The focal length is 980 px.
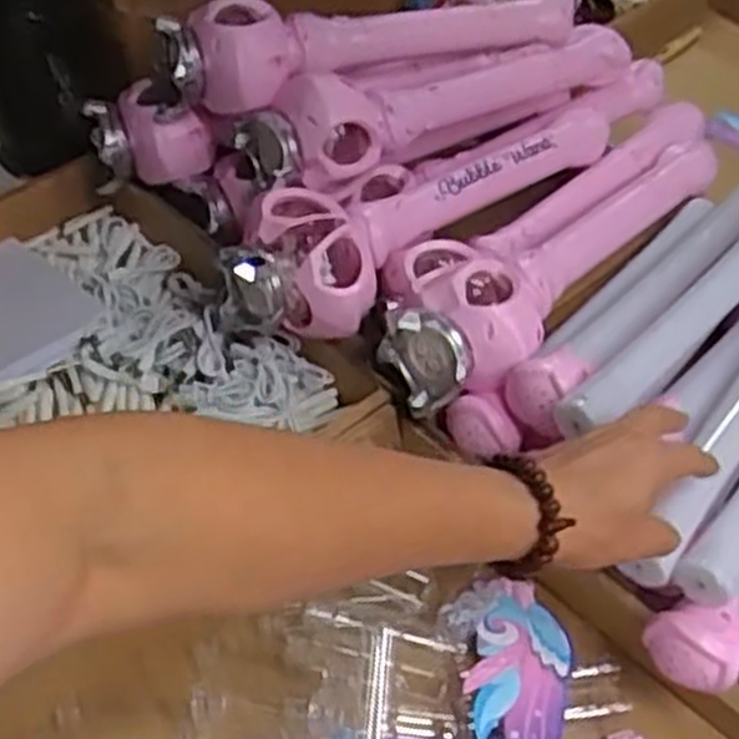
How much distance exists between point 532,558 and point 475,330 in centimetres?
22.9

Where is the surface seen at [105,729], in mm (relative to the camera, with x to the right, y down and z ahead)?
(-156, 213, 560)

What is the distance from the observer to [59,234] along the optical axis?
34.46 inches

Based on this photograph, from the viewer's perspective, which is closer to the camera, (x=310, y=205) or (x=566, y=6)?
(x=310, y=205)

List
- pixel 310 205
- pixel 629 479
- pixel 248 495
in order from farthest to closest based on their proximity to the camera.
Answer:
1. pixel 310 205
2. pixel 629 479
3. pixel 248 495

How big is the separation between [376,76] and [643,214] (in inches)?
10.21

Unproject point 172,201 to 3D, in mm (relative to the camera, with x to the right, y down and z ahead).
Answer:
(-167, -141, 835)

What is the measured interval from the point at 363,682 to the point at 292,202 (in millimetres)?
350

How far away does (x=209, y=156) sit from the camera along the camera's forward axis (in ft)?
2.80

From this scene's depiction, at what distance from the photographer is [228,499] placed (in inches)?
13.15

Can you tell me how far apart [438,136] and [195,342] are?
299 mm

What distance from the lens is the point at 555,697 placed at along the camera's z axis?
57.4 cm

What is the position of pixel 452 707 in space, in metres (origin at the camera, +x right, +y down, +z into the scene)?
(0.051, 0.206, 0.584)

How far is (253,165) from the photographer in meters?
0.80

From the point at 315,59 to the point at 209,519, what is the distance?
1.962ft

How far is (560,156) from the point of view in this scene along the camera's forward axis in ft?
2.80

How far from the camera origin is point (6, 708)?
58.3cm

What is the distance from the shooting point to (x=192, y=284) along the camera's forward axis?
0.84 meters

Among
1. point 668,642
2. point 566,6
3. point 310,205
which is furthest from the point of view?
point 566,6

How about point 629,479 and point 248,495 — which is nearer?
point 248,495

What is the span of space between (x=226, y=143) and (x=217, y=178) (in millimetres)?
42

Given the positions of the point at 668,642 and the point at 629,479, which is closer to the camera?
the point at 629,479

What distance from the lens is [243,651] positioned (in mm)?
613
